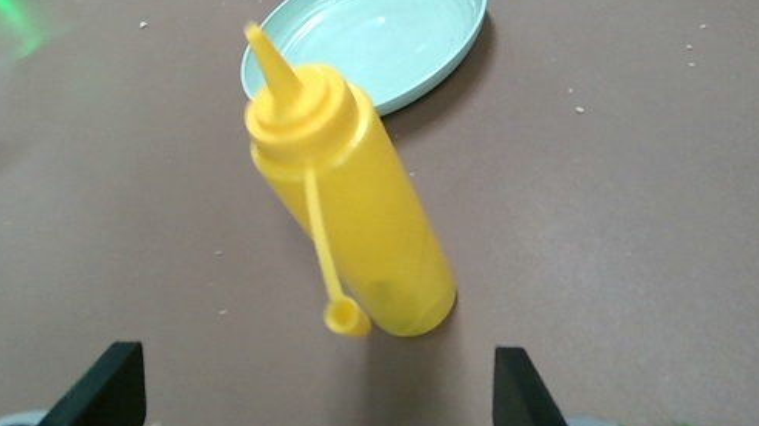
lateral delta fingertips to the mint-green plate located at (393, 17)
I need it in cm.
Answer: right 3.7 cm
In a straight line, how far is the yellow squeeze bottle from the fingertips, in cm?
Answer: about 6.2 cm
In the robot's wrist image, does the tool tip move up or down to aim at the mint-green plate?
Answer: up
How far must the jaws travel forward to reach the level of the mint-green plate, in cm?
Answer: about 33.1 cm
